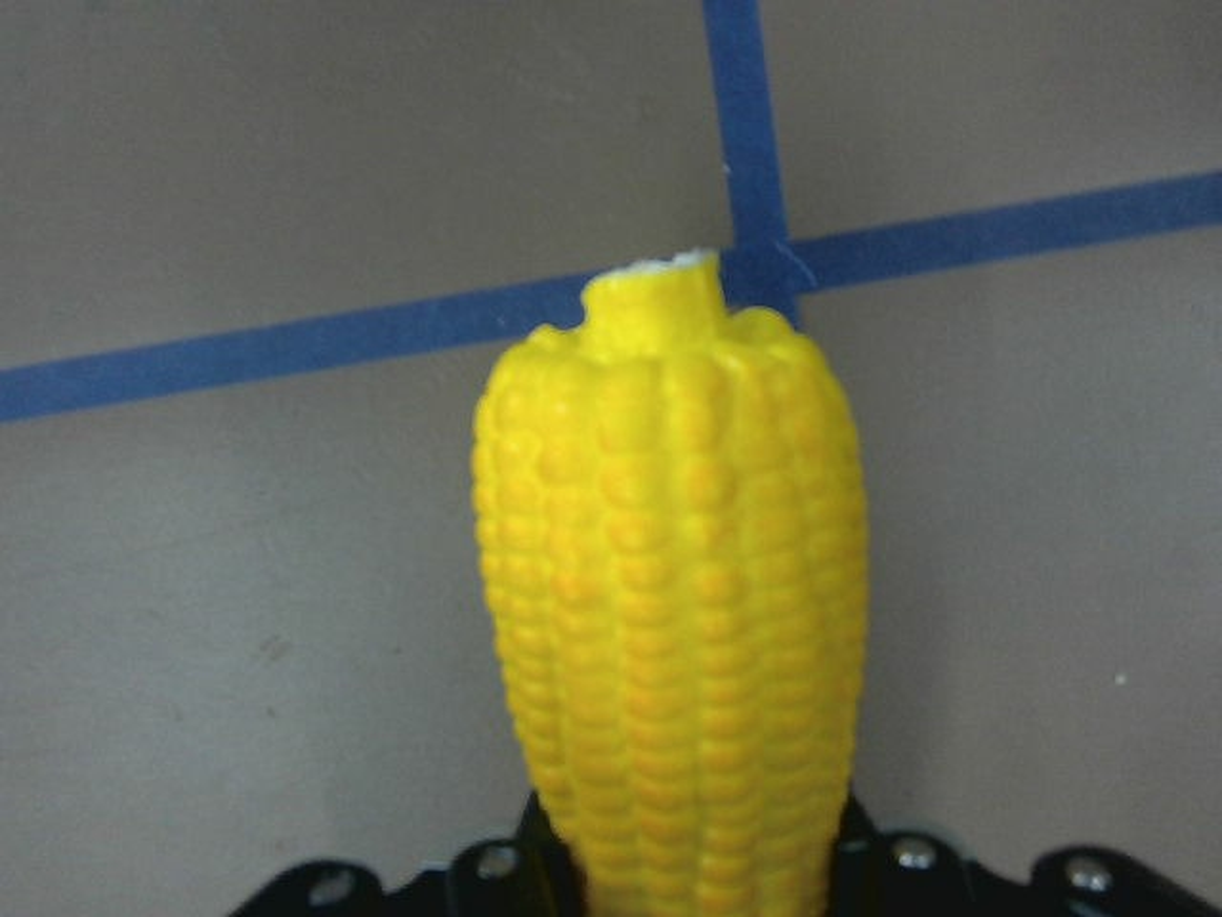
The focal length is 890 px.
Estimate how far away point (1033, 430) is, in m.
0.17
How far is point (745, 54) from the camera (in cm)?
16.2
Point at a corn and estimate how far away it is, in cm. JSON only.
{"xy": [673, 501], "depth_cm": 10.4}
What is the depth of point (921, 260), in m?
0.17
